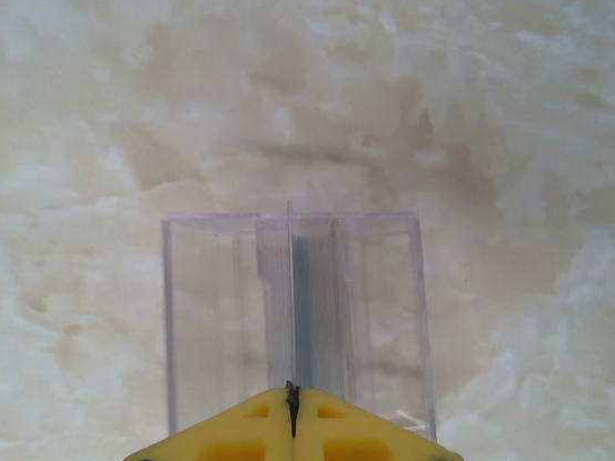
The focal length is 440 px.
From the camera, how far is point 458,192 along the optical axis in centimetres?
23.5

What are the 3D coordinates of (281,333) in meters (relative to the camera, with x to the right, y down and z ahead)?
(-0.013, 0.051, 0.213)

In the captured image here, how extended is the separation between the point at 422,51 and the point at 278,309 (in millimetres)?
160

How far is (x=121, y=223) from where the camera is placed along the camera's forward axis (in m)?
0.211

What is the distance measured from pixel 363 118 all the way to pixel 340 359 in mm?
125

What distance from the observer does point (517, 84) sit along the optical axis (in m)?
0.249

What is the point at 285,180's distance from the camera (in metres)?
0.224

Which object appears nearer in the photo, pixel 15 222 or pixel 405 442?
pixel 405 442

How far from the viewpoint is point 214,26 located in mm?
232

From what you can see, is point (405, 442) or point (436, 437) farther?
point (436, 437)

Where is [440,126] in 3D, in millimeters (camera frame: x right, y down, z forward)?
(72, -56, 239)

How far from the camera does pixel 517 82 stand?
24.9 cm

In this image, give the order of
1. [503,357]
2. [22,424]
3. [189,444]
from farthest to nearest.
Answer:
[503,357] → [22,424] → [189,444]

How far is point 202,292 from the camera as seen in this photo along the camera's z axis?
0.211 m

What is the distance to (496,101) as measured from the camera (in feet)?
0.805

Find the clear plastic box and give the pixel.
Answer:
[216, 310]

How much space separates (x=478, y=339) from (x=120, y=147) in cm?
20.6

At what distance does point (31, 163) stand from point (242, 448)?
0.659 feet
